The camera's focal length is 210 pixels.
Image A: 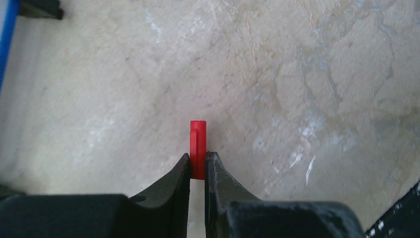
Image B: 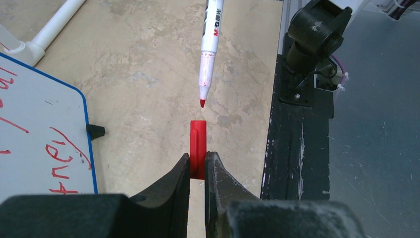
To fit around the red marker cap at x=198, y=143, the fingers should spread 10 millimeters.
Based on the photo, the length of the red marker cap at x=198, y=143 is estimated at 37 millimeters.
